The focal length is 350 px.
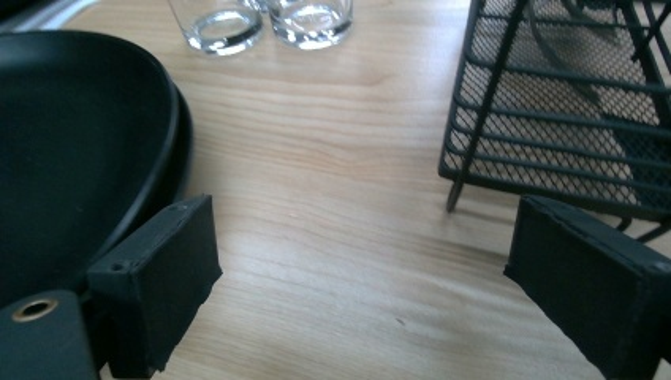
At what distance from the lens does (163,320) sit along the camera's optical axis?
0.215 ft

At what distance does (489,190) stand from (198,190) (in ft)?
0.444

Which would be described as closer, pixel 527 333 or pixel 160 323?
pixel 160 323

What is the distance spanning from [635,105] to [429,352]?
0.148 meters

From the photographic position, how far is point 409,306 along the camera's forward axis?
0.410 feet

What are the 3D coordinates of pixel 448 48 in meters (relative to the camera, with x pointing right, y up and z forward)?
(0.075, 0.092, 0.223)

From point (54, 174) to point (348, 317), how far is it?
0.501ft

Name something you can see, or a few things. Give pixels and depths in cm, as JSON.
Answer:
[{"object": "plate", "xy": [72, 143], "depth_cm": 17.2}]

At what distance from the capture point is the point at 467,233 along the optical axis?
14.1 centimetres

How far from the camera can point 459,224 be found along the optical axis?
0.472ft

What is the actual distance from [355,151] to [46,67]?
0.181m

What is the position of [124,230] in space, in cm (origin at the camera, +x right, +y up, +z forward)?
(-6.2, -1.2, 10.0)

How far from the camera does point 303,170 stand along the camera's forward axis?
0.169 meters

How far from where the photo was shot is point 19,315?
5.5 centimetres

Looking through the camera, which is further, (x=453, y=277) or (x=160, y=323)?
(x=453, y=277)

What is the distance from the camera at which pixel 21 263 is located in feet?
0.445

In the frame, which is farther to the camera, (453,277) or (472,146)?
(453,277)

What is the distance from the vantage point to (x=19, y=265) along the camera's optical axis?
0.443 feet
